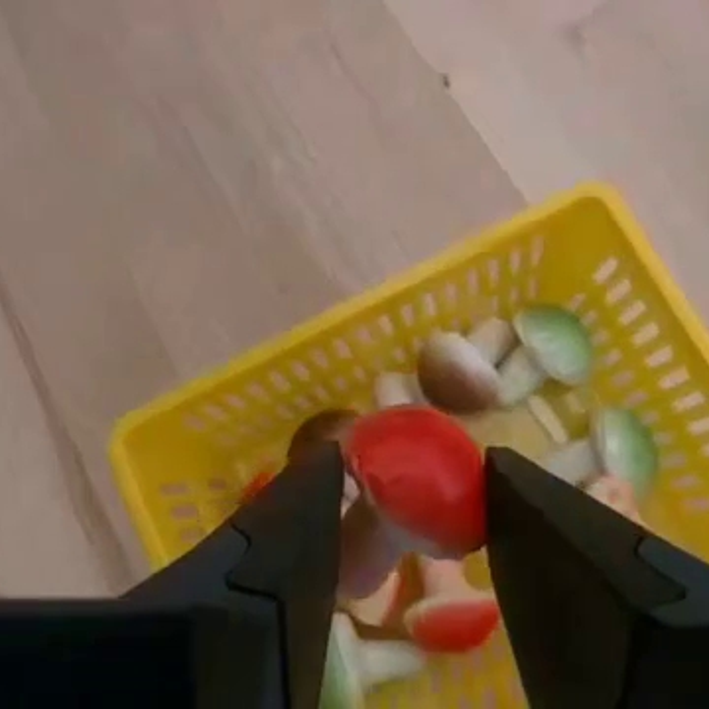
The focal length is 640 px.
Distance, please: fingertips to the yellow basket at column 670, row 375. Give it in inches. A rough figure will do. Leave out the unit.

4

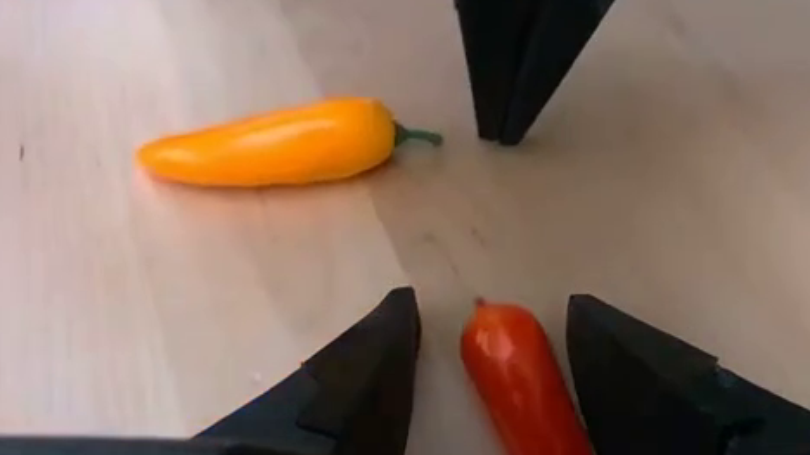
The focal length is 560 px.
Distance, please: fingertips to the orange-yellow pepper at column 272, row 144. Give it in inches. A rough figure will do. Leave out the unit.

2

